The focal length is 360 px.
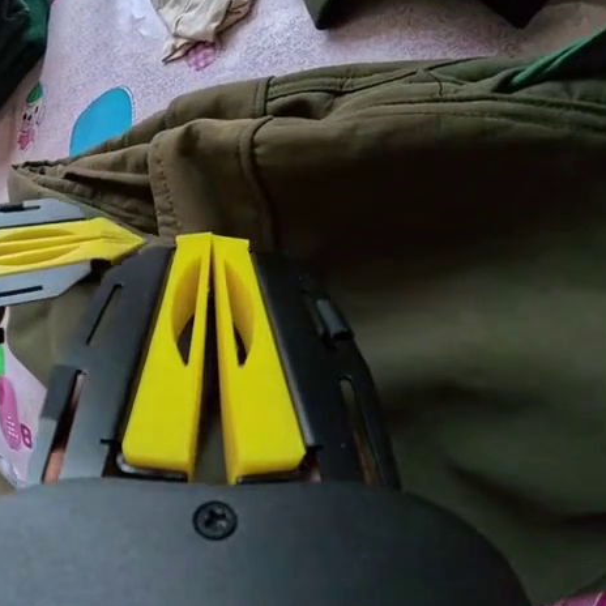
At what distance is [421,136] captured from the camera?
0.514ft

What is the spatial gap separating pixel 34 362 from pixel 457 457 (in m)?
0.467

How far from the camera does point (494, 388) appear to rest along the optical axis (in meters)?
0.172

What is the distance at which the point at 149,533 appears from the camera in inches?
1.77

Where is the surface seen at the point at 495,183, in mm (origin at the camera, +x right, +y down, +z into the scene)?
(94, -51, 160)

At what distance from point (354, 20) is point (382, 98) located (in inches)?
5.30

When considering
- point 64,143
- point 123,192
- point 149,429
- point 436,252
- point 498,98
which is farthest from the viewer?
point 64,143

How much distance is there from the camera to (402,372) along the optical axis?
20.5 cm

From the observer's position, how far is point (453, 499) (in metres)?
0.196

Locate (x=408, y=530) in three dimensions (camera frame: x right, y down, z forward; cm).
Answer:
(1.8, 3.6, 5.3)

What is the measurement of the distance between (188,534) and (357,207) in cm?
17.9

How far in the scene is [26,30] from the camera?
42.0 cm

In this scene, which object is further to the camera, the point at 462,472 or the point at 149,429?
the point at 462,472

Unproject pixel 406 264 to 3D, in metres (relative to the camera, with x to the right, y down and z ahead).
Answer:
(0.059, -0.020, 0.207)

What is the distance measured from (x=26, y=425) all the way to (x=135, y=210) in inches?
20.64

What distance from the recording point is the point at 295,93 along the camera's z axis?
21.8 centimetres

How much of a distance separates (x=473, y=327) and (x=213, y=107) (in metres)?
0.227

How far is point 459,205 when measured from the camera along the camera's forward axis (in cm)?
17.6

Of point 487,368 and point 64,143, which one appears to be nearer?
point 487,368

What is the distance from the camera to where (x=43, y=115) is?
468mm

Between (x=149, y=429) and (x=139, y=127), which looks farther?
(x=139, y=127)

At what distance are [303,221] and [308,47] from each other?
16.3cm

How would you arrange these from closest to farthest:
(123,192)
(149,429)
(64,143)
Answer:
(149,429) < (123,192) < (64,143)
